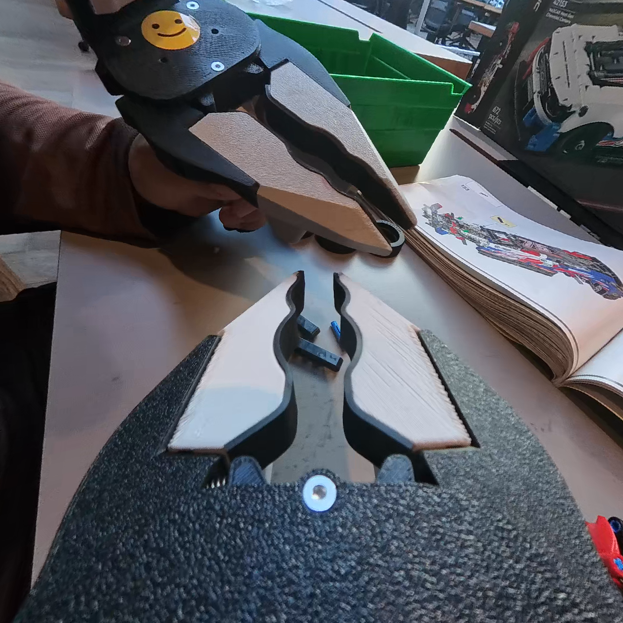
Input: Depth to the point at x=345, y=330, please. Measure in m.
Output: It's about 0.106 metres away.
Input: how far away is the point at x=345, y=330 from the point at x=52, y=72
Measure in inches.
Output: It's about 116.3 inches.
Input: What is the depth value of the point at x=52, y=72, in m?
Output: Looks like 1.945 metres.
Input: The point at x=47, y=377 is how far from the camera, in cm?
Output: Roughly 26.2 centimetres from the viewpoint.
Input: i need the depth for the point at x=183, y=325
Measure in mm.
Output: It's about 199 millimetres away.
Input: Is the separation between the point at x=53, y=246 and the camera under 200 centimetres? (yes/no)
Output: Yes
